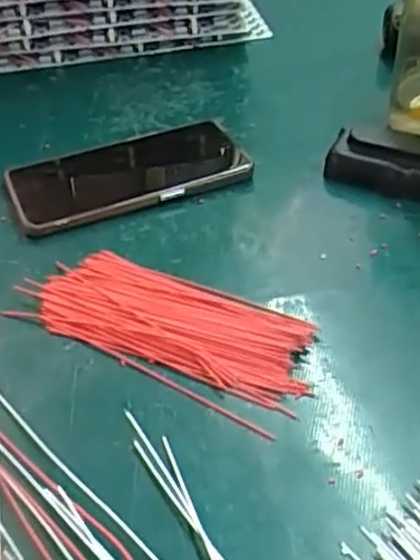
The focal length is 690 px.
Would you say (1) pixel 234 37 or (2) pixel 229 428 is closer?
(2) pixel 229 428

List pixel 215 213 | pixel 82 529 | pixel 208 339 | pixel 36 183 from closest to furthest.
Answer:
pixel 82 529 → pixel 208 339 → pixel 215 213 → pixel 36 183

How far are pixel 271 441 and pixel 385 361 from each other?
8.3 centimetres

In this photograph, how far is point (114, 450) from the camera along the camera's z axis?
1.064 ft

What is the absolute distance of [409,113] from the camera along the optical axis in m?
0.498

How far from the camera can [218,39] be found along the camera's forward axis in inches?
24.70

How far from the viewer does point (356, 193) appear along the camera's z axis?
1.534 ft

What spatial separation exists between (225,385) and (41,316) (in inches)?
4.44

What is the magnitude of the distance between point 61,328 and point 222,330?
0.089 meters

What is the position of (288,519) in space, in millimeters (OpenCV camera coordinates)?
(34, 103, 296)

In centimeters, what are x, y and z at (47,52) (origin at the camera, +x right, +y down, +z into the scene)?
(-14.4, -20.2, 61.3)

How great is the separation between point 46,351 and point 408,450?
190 millimetres

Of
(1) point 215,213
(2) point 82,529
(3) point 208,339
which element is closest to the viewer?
(2) point 82,529

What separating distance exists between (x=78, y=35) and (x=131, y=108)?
0.341ft

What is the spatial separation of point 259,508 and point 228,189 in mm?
240

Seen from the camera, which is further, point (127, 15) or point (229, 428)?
point (127, 15)

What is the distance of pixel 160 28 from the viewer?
2.011 feet

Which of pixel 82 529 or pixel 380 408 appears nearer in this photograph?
pixel 82 529

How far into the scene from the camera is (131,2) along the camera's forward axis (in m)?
0.594

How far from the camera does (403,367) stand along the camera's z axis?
1.188 feet

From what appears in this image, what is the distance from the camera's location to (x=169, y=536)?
0.289 meters

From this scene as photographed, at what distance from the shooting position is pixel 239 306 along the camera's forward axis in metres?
0.382

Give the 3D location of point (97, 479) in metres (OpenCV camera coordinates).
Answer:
(-0.051, 0.091, 0.313)
